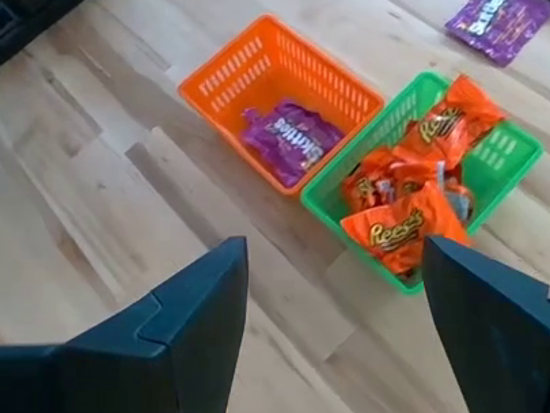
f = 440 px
Question: how far is the purple packet located at (292, 135) in front of gripper along the direction its pointing
Give it in cm. Reply in plain English.
Answer: 29.4 centimetres from the fingertips.

Question: The purple packet located at (292, 135), left of the hand or right of it? Reply in plain English.
Answer: It's left for the purple packet located at (292, 135).

